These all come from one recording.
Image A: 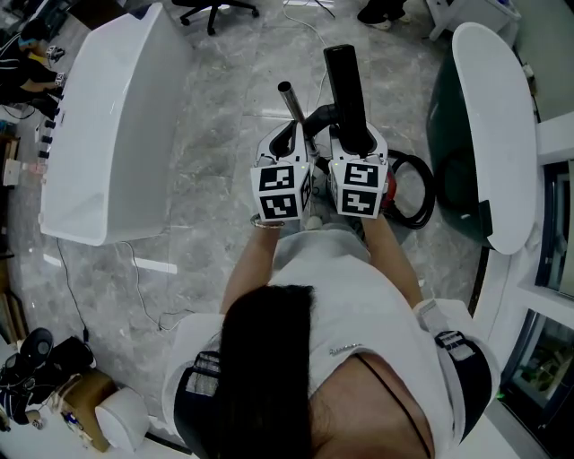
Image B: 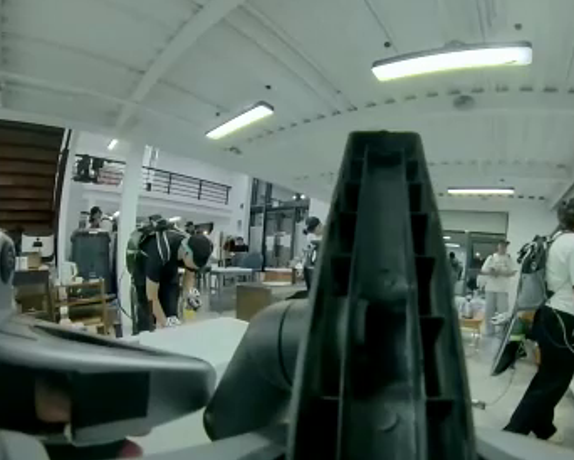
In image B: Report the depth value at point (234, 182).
Measured from the camera, point (234, 182) is 20.1 feet away.

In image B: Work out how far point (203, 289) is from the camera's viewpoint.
Point (203, 289) is at a depth of 16.3 feet.

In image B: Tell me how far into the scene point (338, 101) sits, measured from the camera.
Along the camera's viewing axis, point (338, 101) is 9.6 feet out.

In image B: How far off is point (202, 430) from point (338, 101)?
As the crow flies, point (338, 101) to point (202, 430) is 10.5 feet.

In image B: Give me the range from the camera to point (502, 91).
Relative to the camera, point (502, 91) sits at a depth of 6.1 feet.

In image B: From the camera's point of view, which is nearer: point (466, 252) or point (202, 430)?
Of point (466, 252) and point (202, 430), the lower depth value goes to point (202, 430).

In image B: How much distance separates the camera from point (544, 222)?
The distance between the lens and point (544, 222) is 9.8 feet.

